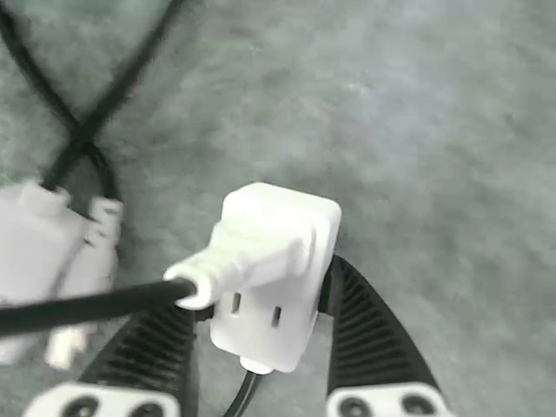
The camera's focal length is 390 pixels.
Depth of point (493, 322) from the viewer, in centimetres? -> It's 14.8 cm away.
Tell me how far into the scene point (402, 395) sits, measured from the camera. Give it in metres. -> Approximately 0.075 m.
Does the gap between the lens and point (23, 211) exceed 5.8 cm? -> Yes
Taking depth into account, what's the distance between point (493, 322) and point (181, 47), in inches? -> Just about 5.9 in.
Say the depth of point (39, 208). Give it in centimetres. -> Its depth is about 12.8 cm.
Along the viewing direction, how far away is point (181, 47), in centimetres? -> Maybe 13.3 cm.
